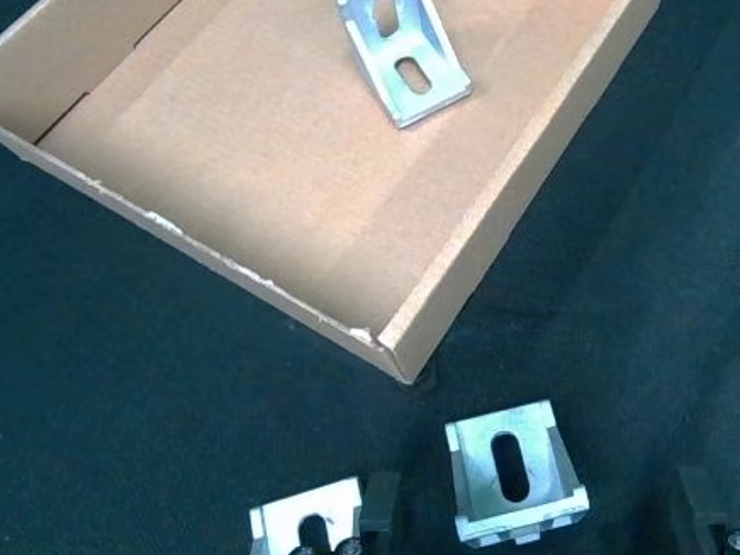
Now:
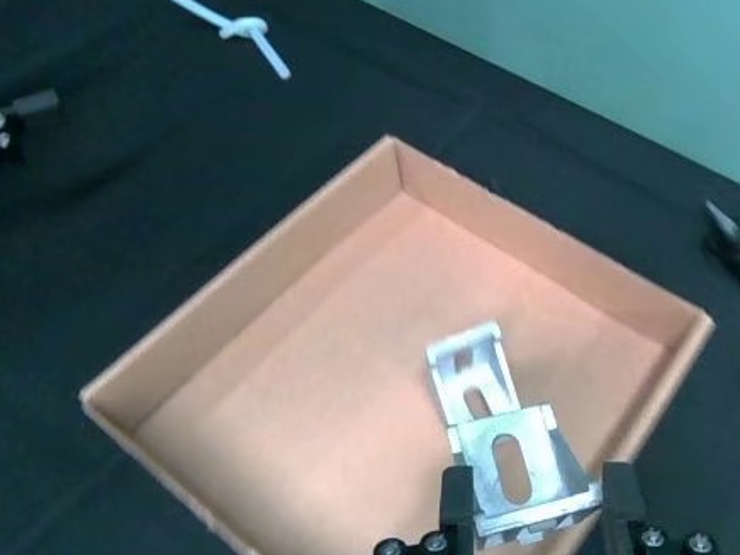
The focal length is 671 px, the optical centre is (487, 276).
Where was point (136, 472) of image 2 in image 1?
[42, 188]
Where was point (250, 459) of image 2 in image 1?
[163, 158]
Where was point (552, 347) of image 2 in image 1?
[494, 12]
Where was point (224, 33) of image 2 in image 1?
out of view
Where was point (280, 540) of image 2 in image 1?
[203, 230]
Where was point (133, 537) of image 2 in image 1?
[45, 247]
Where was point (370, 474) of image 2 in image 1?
[296, 157]
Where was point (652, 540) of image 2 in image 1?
on the gripper
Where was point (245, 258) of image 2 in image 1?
out of view
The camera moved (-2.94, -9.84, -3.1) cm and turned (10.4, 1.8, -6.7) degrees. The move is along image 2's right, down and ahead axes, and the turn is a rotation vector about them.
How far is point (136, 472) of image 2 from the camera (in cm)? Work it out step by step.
Same point in image 1: (42, 188)
Lens distortion: small
With the camera's turn undone = (42, 188) rotated by (-10.4, -1.8, 6.7) degrees = (24, 257)
Parallax in y = 257 - 472 = -215 px
Pixels from centre = 257 - 276 = -19 px
Depth = (focal length * move down - pixels from centre * move ahead) / parallax = (671 * (-9.84) - (-19) * (-3.1)) / (-215) = (-6602.64 - 58.9) / (-215) = -6661.54 / (-215) = 31.0 cm
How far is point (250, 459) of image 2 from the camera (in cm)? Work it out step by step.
Same point in image 1: (163, 158)
Lens distortion: small
With the camera's turn undone = (163, 158) rotated by (-10.4, -1.8, 6.7) degrees = (152, 242)
Parallax in y = 242 - 459 = -217 px
Pixels from centre = 242 - 276 = -34 px
Depth = (focal length * move down - pixels from centre * move ahead) / parallax = (671 * (-9.84) - (-34) * (-3.1)) / (-217) = (-6602.64 - 105.4) / (-217) = -6708.04 / (-217) = 30.9 cm
